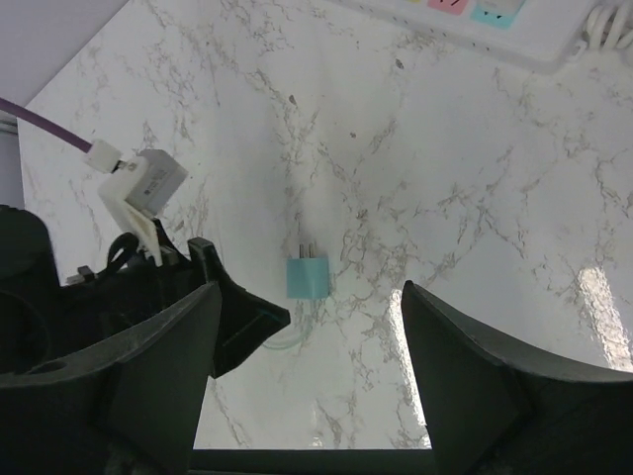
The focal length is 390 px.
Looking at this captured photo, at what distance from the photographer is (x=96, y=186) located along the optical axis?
0.664 metres

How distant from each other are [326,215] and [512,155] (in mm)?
185

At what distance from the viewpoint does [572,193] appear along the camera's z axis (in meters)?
0.298

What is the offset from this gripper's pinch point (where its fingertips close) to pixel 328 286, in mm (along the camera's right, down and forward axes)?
(17, 30, 261)

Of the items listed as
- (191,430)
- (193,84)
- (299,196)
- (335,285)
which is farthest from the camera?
(193,84)

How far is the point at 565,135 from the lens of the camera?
0.301 metres

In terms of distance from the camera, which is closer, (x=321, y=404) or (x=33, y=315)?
(x=33, y=315)

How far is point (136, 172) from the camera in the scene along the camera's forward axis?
0.243m

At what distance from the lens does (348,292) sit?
39.8 centimetres

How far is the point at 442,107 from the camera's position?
1.160ft

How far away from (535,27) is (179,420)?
345 mm

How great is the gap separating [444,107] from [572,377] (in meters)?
0.334

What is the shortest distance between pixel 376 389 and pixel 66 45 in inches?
30.97

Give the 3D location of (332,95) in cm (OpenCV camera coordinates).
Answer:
(2.0, -15.4, 41.7)

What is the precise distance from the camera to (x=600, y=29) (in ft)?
0.892

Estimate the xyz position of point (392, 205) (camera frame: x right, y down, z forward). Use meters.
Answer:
(0.075, -0.032, 0.376)

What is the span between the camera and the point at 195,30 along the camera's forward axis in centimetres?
54.1

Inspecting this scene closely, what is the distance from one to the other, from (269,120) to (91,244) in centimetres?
41.8

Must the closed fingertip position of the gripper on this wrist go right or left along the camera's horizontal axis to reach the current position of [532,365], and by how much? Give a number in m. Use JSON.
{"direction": "right", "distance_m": 0.043}

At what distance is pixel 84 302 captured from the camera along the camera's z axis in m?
0.234

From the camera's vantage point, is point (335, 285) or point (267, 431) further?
point (267, 431)

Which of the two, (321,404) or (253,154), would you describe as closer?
(321,404)

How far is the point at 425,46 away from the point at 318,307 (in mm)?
280

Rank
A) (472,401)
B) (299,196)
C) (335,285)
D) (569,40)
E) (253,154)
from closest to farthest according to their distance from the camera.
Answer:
(472,401) → (569,40) → (335,285) → (299,196) → (253,154)

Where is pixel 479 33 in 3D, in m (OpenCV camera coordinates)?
(0.133, -0.166, 0.310)

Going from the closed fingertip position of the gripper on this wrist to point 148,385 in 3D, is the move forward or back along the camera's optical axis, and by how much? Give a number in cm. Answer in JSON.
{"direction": "back", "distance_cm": 6.3}

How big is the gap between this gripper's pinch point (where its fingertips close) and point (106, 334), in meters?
0.163
